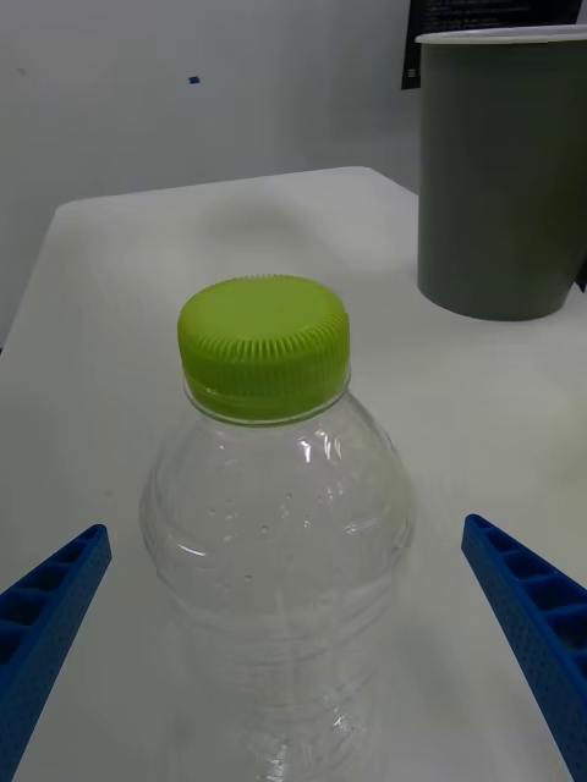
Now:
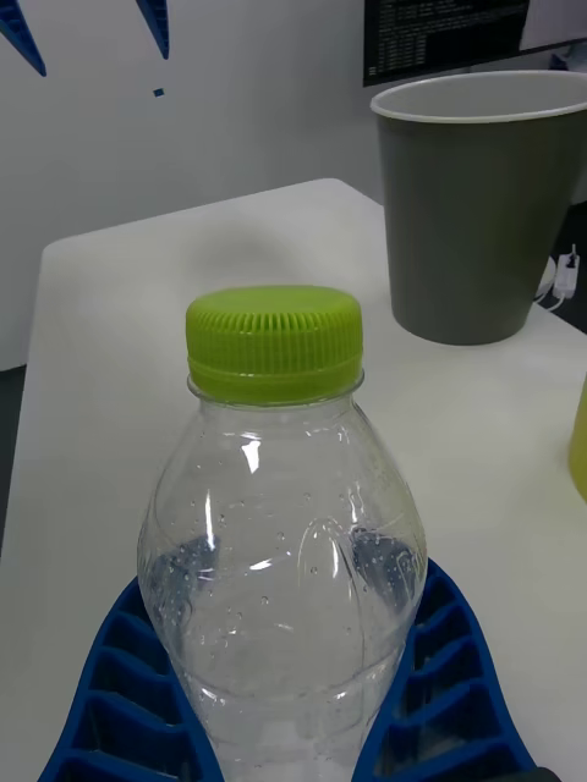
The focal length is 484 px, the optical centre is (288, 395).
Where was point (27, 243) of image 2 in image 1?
[48, 219]
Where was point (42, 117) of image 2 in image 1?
[75, 93]
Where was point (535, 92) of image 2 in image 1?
out of view
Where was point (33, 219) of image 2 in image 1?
[56, 195]
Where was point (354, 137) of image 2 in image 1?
[386, 143]
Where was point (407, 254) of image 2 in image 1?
[441, 213]
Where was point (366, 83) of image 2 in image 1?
[404, 86]
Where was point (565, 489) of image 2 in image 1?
out of view
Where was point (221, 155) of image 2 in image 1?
[251, 149]
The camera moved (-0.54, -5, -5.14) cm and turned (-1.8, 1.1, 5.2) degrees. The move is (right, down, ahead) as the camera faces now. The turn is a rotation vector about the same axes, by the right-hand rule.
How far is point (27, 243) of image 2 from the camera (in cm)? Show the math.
Match in image 1: (48, 219)
Lens distortion: small
With the camera's turn undone = (48, 219) rotated by (1.8, -1.1, -5.2) degrees = (17, 223)
Disparity in y = 223 - 243 = -20 px
Pixels from centre = 223 - 395 = -172 px
Depth = (focal length * move down - pixels from centre * move ahead) / disparity = (484 * (-5) - (-172) * (-5.14)) / (-20) = (-2420 - 884.08) / (-20) = -3304.08 / (-20) = 165.2 cm
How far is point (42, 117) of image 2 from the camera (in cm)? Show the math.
Match in image 1: (75, 93)
Lens distortion: too large to triangulate
Estimated depth ≈ 145.6 cm
